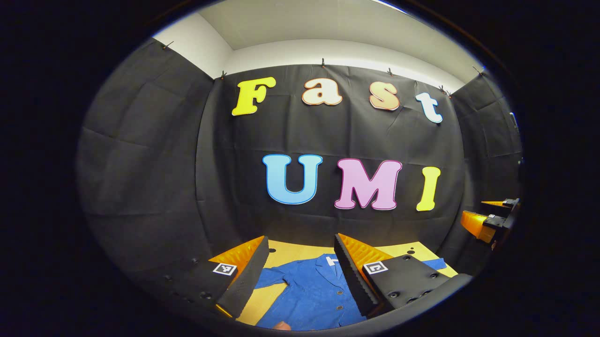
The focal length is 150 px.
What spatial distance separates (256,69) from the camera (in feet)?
2.702

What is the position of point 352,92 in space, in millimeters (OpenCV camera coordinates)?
(308, -527, 724)

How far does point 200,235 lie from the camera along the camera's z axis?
28.93 inches

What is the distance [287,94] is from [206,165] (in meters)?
0.716

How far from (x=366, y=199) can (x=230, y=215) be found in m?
0.860

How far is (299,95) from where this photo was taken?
30.88 inches

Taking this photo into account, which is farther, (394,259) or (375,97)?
(375,97)

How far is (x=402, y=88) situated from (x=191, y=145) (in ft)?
4.721

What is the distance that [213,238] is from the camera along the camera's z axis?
807 millimetres

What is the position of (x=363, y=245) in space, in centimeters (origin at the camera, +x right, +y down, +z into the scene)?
(5.6, 7.4, 11.0)

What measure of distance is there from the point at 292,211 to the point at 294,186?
17.0 cm

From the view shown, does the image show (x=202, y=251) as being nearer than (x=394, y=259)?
No

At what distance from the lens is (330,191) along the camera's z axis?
80.0 cm

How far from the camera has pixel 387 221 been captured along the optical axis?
72.0 centimetres

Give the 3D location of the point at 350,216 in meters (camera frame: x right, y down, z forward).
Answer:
(0.293, 0.291, 0.788)

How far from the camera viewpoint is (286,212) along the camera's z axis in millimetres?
855

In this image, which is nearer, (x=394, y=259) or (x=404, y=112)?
(x=394, y=259)

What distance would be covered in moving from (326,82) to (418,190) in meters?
0.911

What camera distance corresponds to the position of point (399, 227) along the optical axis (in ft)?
2.282

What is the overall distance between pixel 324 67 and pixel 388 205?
104.3cm

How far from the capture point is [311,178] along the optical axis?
2.655ft
